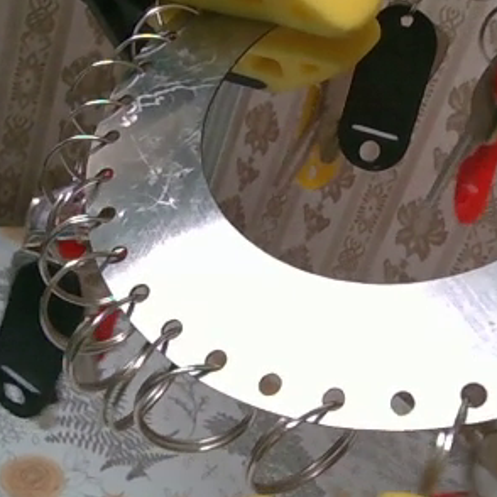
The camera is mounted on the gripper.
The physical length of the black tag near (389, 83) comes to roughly 5.0 cm.
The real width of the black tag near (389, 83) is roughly 2.2 cm.
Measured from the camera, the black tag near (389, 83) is 19.7 cm away.
